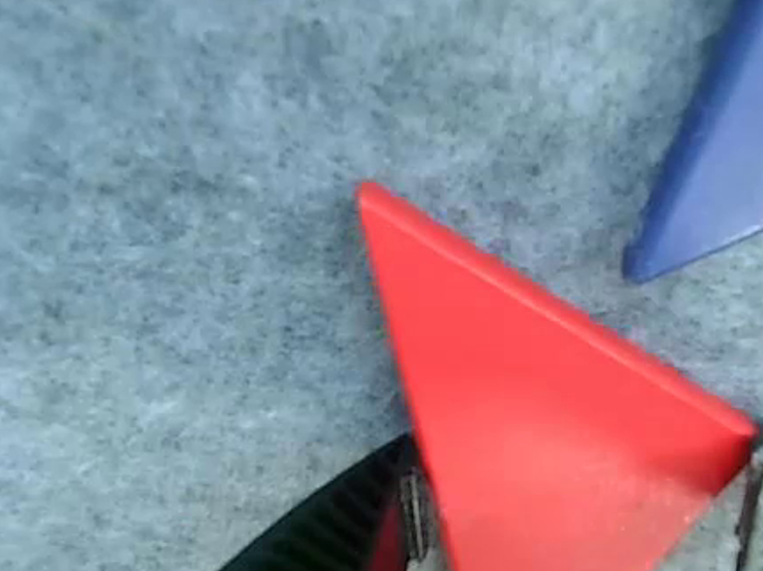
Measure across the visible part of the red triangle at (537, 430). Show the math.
Physical size: about 4.0 cm
Endpoints: (424, 460), (699, 389)
Apparent size = sqrt((699 - 424)^2 + (460 - 389)^2) = 284 px
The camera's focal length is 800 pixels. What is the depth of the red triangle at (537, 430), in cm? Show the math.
Distance = focal length * physical size / apparent size = 800 * 4.0 / 284 = 11.3 cm
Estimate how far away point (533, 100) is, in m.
0.096
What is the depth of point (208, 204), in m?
0.103
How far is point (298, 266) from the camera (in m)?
0.108
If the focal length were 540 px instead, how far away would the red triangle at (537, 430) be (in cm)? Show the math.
Distance = focal length * physical size / apparent size = 540 * 4.0 / 284 = 7.6 cm
